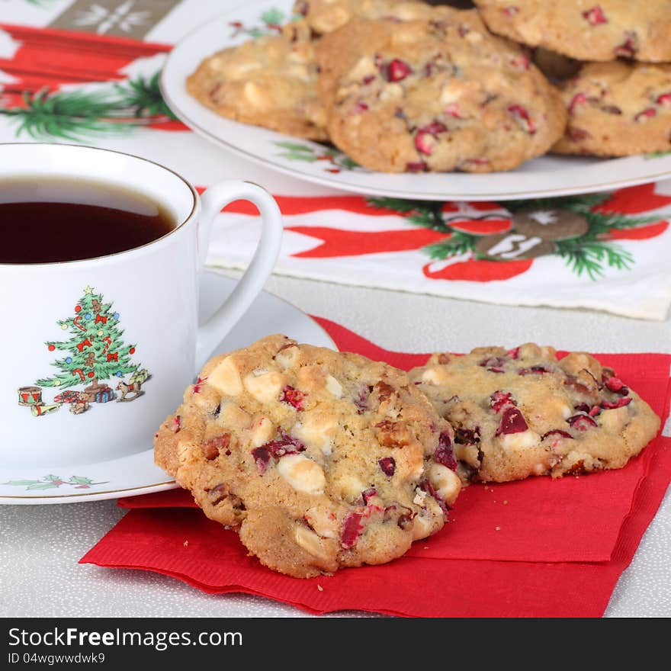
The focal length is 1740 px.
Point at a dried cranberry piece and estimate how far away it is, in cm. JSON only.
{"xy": [284, 445], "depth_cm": 46.7}
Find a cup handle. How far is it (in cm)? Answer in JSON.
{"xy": [255, 265], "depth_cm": 54.2}
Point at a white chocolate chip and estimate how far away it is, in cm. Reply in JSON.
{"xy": [302, 473], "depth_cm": 45.9}
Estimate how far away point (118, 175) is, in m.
0.53
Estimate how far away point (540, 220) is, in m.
0.71
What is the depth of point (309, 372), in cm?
48.4
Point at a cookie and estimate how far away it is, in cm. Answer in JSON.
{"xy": [313, 456], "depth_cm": 46.7}
